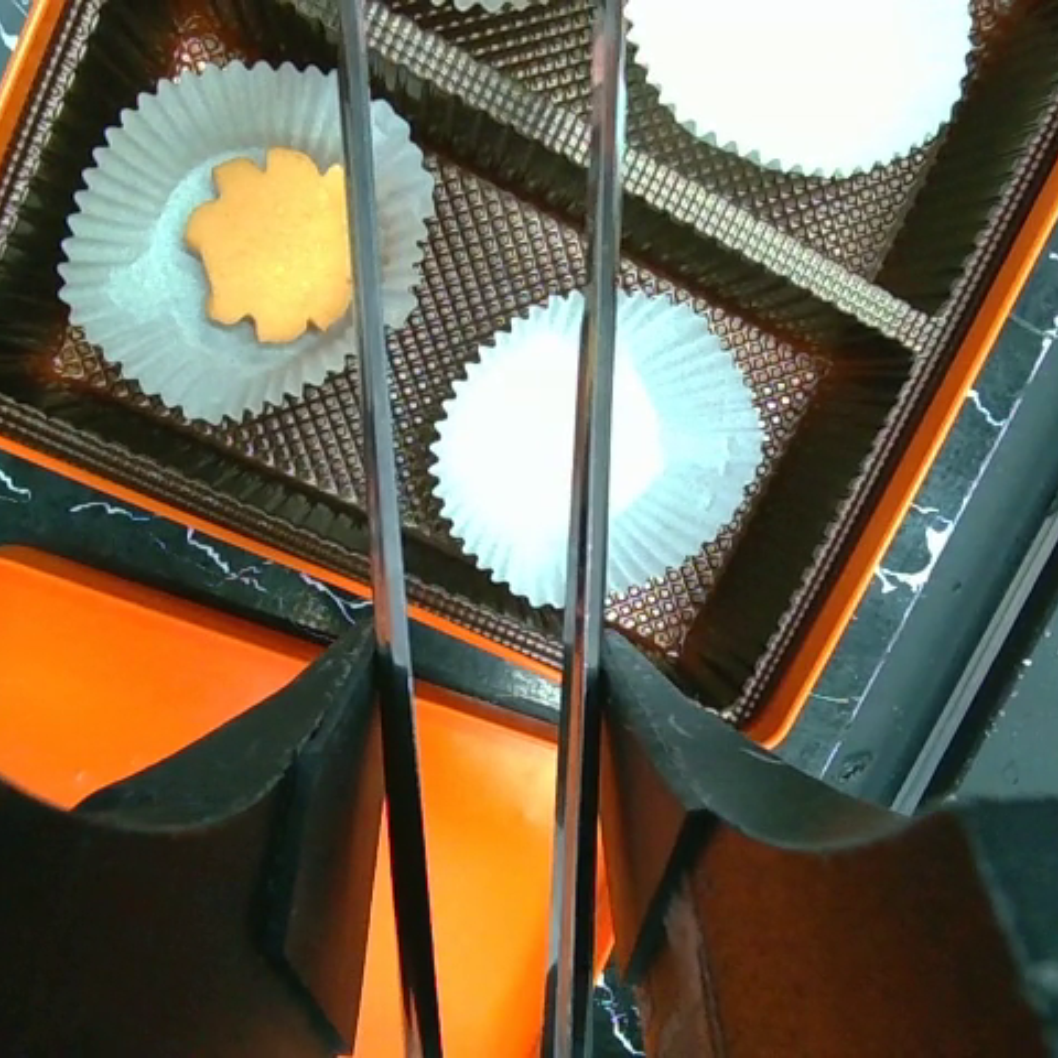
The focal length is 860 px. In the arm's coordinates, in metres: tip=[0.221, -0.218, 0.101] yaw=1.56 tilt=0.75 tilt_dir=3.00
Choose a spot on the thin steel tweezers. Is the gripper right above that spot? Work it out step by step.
Thin steel tweezers: at (580, 732)
Going straight down, the gripper lands at: (473, 597)
Gap right in the picture ~ 0.010 m
Gap up in the picture ~ -0.007 m
Picture right, in the arm's axes = (cos(yaw), sin(yaw)) = (cos(1.56), sin(1.56)) = (0.011, 1.000)
Picture up, in the arm's axes = (-sin(yaw), cos(yaw)) = (-1.000, 0.011)
Move = gap right * picture right + gap up * picture up = 0.010 * (0.011, 1.000) + (-0.007) * (-1.000, 0.011) = (0.007, 0.010) m
Goal = tip + move = (0.221, -0.218) + (0.007, 0.010) = (0.228, -0.208) m
Distance to move = sqrt(0.007**2 + 0.010**2) = 0.012 m
Lined up (within 0.02 m)? 0.012 < 0.02, so yes
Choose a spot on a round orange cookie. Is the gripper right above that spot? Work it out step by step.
Round orange cookie: at (272, 232)
Going straight down, the gripper lands at: (473, 597)
Gap right in the picture ~ -0.046 m
Gap up in the picture ~ 0.083 m
Picture right, in the arm's axes = (cos(yaw), sin(yaw)) = (cos(1.56), sin(1.56)) = (0.011, 1.000)
Picture up, in the arm's axes = (-sin(yaw), cos(yaw)) = (-1.000, 0.011)
Move = gap right * picture right + gap up * picture up = -0.046 * (0.011, 1.000) + 0.083 * (-1.000, 0.011) = (-0.084, -0.045) m
Goal = tip + move = (0.221, -0.218) + (-0.084, -0.045) = (0.137, -0.263) m
Distance to move = sqrt((-0.084)**2 + (-0.045)**2) = 0.095 m
Lined up (within 0.02 m)? 0.095 >= 0.02, so no
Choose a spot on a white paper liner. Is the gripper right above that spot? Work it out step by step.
White paper liner: at (135, 292)
Going straight down, the gripper lands at: (473, 597)
Gap right in the picture ~ -0.077 m
Gap up in the picture ~ 0.068 m
Picture right, in the arm's axes = (cos(yaw), sin(yaw)) = (cos(1.56), sin(1.56)) = (0.011, 1.000)
Picture up, in the arm's axes = (-sin(yaw), cos(yaw)) = (-1.000, 0.011)
Move = gap right * picture right + gap up * picture up = -0.077 * (0.011, 1.000) + 0.068 * (-1.000, 0.011) = (-0.069, -0.076) m
Goal = tip + move = (0.221, -0.218) + (-0.069, -0.076) = (0.152, -0.294) m
Distance to move = sqrt((-0.069)**2 + (-0.076)**2) = 0.103 m
Lined up (within 0.02 m)? 0.103 >= 0.02, so no
